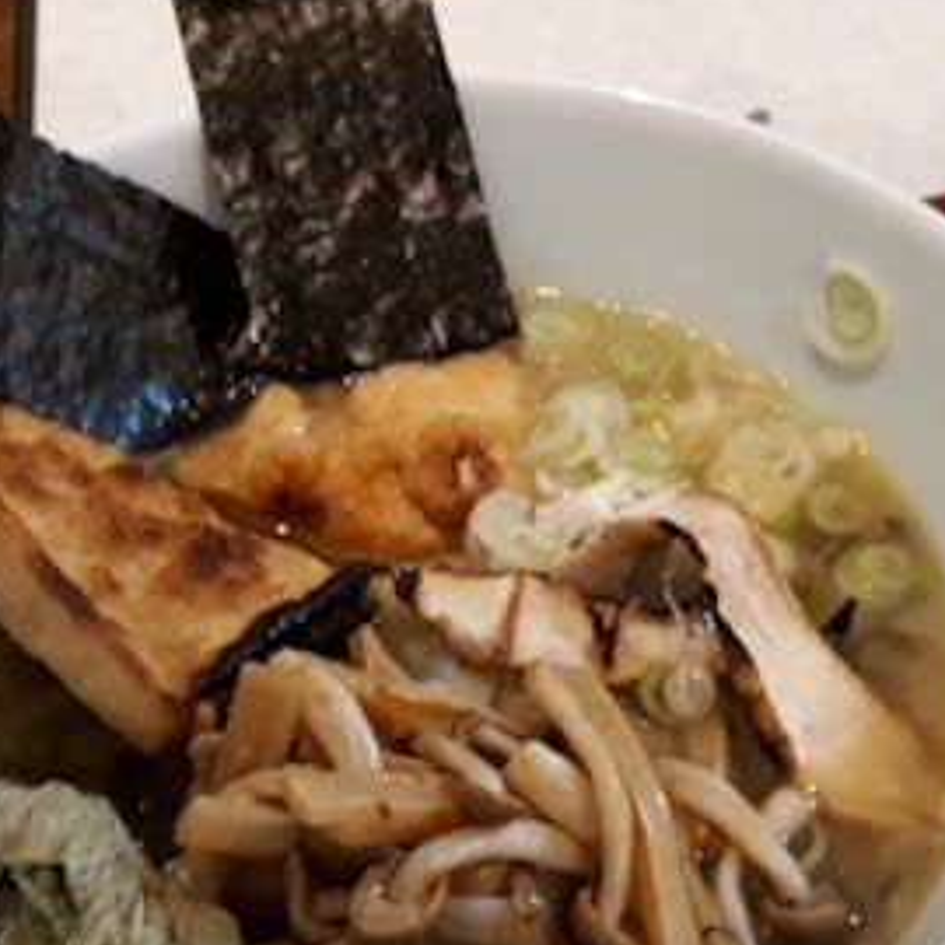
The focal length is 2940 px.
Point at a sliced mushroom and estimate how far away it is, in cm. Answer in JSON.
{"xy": [652, 848], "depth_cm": 34.9}
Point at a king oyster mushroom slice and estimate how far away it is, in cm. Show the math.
Location: (810, 680)
Opposite edges: (677, 491), (911, 824)
Apparent span = √((911 − 677)² + (824 − 491)²) = 407 px
Actual span ≈ 5.3 cm
Depth = focal length × actual span / apparent span = 2940 × 5.3 / 407 = 38.3 cm
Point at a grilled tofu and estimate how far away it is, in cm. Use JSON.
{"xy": [82, 551], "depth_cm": 39.7}
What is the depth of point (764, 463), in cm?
42.5
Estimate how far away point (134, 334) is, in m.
0.428
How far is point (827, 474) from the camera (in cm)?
42.4
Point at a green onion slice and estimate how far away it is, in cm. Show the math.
Location: (848, 316)
Opposite edges: (838, 260), (855, 369)
Apparent span = √((855 − 838)² + (369 − 260)²) = 110 px
Actual span ≈ 1.6 cm
Depth = focal length × actual span / apparent span = 2940 × 1.6 / 110 = 42.8 cm
